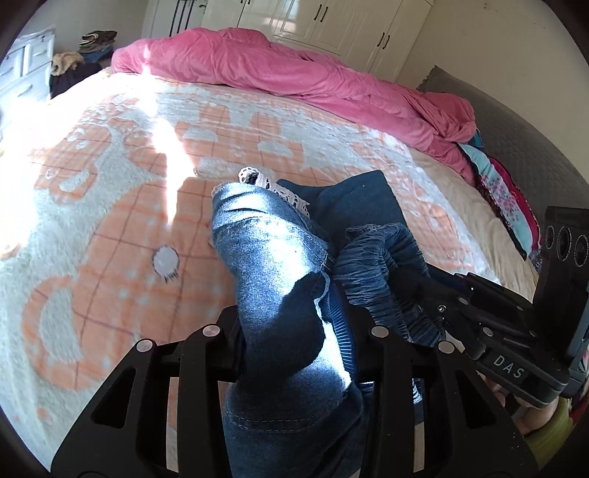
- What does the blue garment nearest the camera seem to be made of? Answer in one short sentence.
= It seems to be made of denim.
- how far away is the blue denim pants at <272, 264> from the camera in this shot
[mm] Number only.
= 104
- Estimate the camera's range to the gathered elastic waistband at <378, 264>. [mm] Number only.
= 129
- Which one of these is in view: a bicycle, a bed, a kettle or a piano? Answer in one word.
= Bed
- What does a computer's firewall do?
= Filters network traffic
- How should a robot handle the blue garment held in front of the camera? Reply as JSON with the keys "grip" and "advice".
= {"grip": "gentle but firm pinch on the fabric", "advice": "lift it slowly and avoid snagging the cloth"}
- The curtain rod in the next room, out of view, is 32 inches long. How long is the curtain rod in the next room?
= 32 inches
